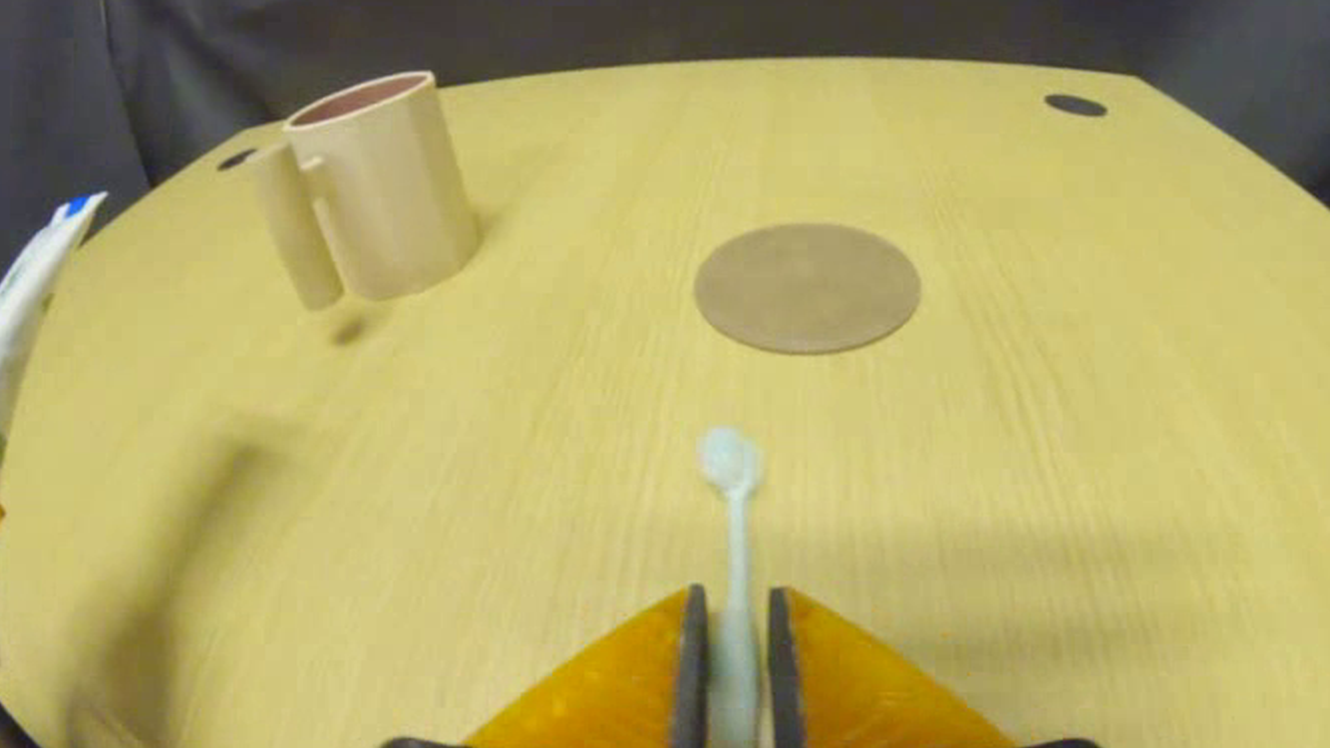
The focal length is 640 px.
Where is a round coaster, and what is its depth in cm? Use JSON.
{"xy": [810, 286], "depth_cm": 27.0}
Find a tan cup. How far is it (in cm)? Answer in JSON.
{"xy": [357, 176], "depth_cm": 23.7}
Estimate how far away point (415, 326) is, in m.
0.265
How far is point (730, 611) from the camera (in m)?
0.145
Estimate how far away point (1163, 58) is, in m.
0.508
